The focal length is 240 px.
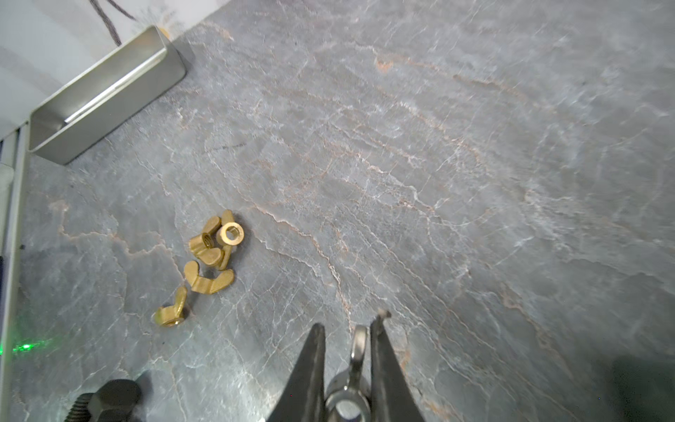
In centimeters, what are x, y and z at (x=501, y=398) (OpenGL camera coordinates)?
(8.8, -9.8, -13.0)

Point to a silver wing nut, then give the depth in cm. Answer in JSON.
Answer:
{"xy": [357, 354], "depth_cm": 8.1}

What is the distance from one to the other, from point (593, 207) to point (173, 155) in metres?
0.37

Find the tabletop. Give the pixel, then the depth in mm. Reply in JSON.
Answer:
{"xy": [438, 183], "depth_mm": 183}

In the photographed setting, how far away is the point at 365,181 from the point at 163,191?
8.45 inches

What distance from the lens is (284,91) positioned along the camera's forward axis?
0.26 metres

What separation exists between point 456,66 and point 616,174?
0.461 feet

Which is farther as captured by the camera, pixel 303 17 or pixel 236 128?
pixel 303 17

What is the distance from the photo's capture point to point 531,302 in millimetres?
143

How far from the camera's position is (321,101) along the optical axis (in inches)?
9.58

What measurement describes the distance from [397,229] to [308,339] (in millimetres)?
117

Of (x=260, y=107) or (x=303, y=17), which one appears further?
(x=303, y=17)

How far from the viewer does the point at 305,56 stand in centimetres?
27.5

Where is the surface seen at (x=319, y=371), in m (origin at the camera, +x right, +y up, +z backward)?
(-0.006, -0.042, -0.065)

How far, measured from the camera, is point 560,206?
15.8cm

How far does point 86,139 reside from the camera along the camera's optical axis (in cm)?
30.2

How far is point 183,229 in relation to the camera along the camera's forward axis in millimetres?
226

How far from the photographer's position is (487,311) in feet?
0.48

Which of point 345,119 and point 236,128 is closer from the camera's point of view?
point 345,119
